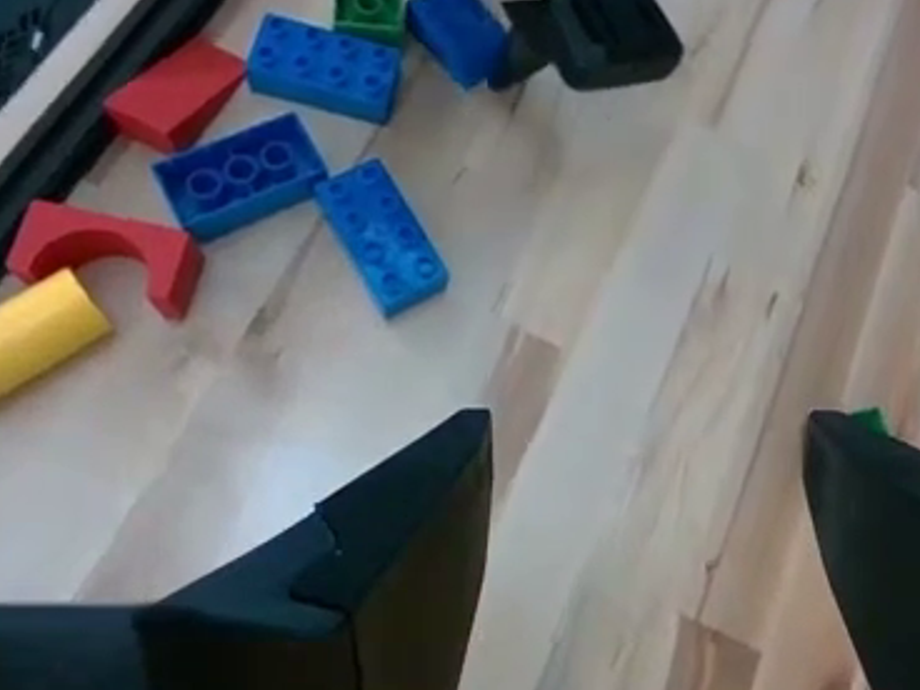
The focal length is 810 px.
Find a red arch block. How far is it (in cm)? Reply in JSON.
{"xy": [103, 251], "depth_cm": 33.3}
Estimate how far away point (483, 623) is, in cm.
32.9
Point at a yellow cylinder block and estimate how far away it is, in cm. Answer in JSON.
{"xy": [8, 333], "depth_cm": 29.7}
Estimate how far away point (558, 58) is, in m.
0.320
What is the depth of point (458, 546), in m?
0.083
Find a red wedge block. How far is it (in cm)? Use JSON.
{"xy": [176, 88], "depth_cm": 35.3}
